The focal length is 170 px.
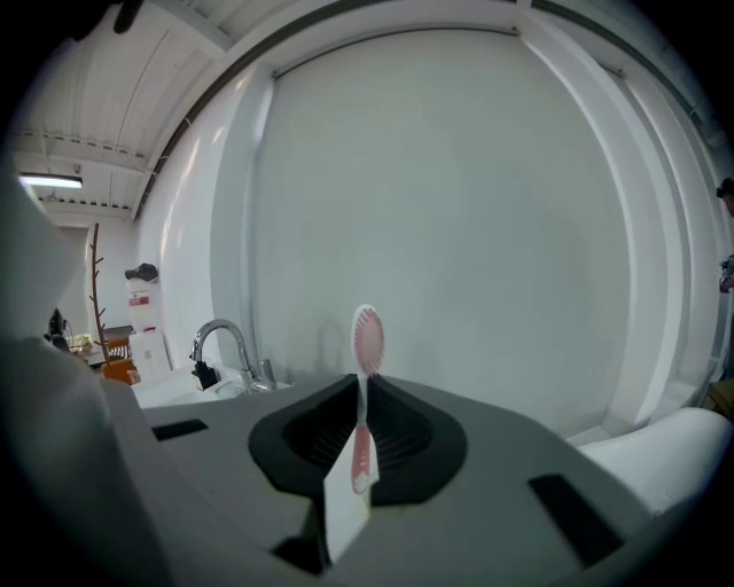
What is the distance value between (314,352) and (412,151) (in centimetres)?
73.2

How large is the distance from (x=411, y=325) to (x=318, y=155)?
0.68m

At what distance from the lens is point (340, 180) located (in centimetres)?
51.7

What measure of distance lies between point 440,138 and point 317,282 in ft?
2.02

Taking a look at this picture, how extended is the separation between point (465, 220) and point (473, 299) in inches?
8.48

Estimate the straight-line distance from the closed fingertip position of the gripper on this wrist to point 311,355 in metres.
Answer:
0.54

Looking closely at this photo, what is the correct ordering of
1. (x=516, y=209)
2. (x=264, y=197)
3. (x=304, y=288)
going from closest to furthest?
(x=516, y=209) < (x=304, y=288) < (x=264, y=197)

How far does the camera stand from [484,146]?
37.7 cm

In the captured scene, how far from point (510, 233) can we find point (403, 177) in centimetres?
34.7

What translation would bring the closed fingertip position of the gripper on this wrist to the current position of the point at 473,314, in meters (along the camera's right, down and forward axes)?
(0.289, 0.013, 0.315)

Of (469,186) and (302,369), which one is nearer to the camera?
(469,186)

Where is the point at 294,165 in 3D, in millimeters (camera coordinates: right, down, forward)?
(-295, -498, 574)

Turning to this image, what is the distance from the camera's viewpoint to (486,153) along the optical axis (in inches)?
14.87

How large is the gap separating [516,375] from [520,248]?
14.38 inches

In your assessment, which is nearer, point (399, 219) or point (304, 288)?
point (399, 219)

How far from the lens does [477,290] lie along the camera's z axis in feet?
1.36

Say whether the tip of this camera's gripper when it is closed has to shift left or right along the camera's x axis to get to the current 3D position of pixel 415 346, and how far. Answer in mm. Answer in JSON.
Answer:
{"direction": "right", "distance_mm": 142}

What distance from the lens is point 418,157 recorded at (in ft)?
1.45

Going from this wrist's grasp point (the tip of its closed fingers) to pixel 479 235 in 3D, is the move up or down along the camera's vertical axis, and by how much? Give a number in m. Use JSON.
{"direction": "up", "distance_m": 0.200}

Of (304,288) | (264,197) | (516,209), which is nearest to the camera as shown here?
(516,209)

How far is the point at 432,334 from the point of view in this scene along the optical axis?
45.5 cm

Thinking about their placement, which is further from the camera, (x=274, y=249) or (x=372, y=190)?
(x=274, y=249)

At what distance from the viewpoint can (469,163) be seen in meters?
0.40

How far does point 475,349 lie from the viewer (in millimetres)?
421

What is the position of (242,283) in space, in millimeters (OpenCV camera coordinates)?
(-537, -27, 646)

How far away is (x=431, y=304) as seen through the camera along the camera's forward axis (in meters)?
0.45

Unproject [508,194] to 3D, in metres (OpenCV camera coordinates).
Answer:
(0.397, -0.272, 0.372)
